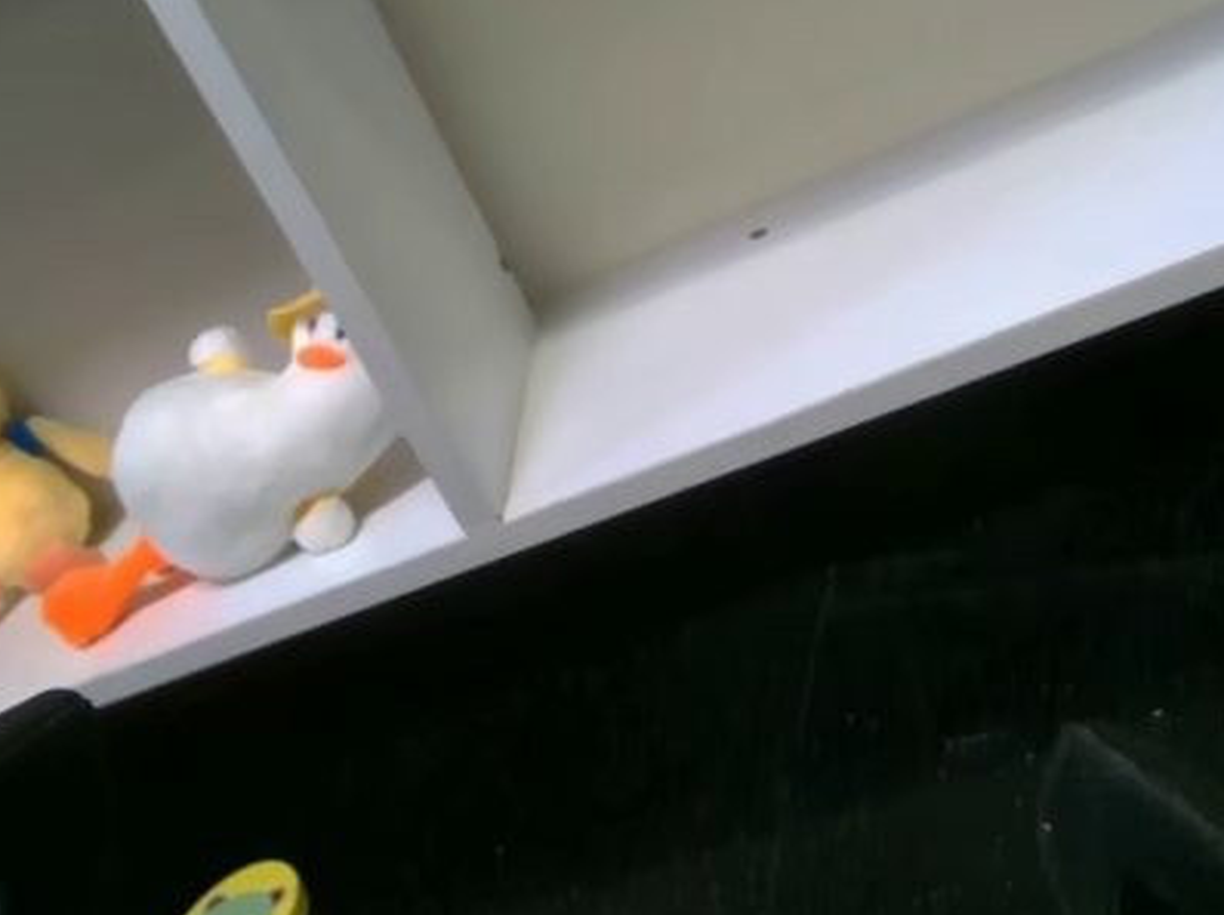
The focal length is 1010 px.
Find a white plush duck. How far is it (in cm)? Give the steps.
Location: (245, 445)
Endpoints: (166, 384), (240, 577)
Apparent size = √((240 − 166)² + (577 − 384)²) = 207 px
Physical size ≈ 7.4 cm
Distance = focal length × physical size ÷ apparent size = 1010 × 7.4 ÷ 207 = 36.1 cm
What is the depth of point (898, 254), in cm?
37.0
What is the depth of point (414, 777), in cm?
37.6
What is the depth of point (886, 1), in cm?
44.2
